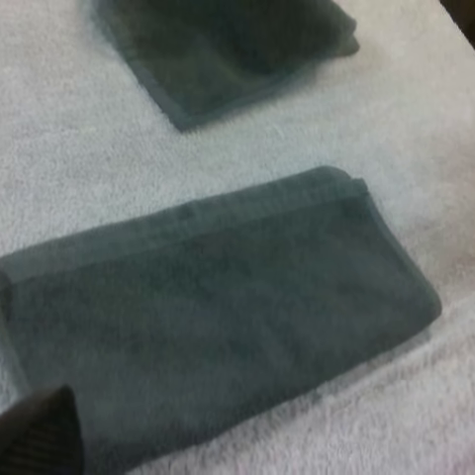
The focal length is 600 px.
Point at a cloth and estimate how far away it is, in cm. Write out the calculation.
Location: (194, 316)
Edges: (177, 207), (256, 414)
Size in pixels = sqrt((256 - 177)^2 + (414 - 207)^2) = 222 px
Actual size: about 14.5 cm
Distance from the camera = focal length * actual size / size in pixels = 600 * 14.5 / 222 = 39.2 cm
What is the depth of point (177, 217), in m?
0.40
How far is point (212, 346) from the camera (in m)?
0.37
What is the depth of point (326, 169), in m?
0.48
